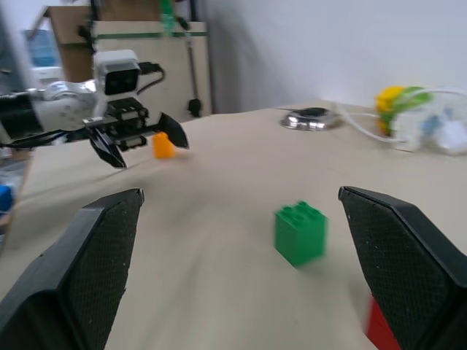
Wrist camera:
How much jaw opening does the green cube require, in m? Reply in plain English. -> About 0.042 metres.
